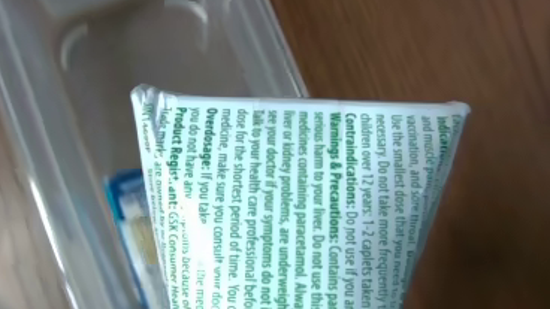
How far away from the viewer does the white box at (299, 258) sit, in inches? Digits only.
2.5
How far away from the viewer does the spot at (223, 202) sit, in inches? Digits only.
2.6
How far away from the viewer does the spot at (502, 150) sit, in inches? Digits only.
13.6
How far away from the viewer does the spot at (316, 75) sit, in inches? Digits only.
13.5
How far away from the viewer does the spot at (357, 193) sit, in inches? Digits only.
2.5
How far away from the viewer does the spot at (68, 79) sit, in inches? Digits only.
12.8
